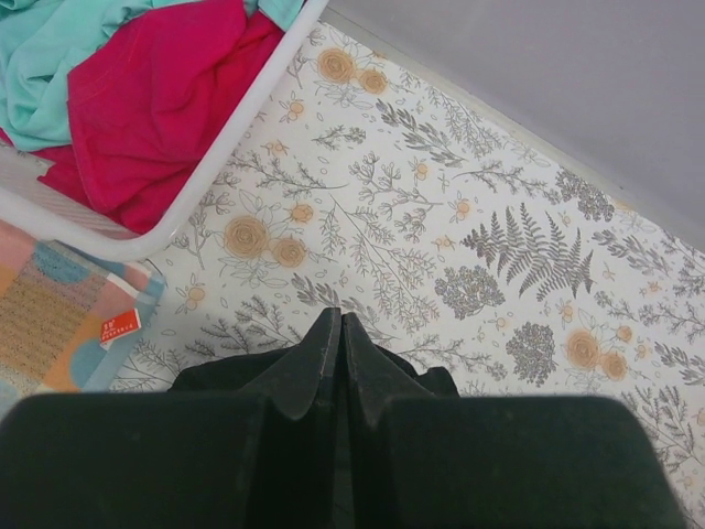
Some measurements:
Question: What is the depth value of the point at [630, 478]? Reply in plain English.
Answer: Roughly 2.9 cm from the viewpoint.

Question: Quick one: depth of the point at [133, 109]? Reply in plain English.
Answer: The point at [133, 109] sits about 32.5 cm away.

Question: Looking at this photo, what's the depth of the point at [127, 328]? Reply in plain English.
Answer: It's roughly 32.0 cm from the lens.

Question: So how far away from us is the point at [378, 365] in this picture? Reply in plain English.
Answer: It's 9.4 cm away.

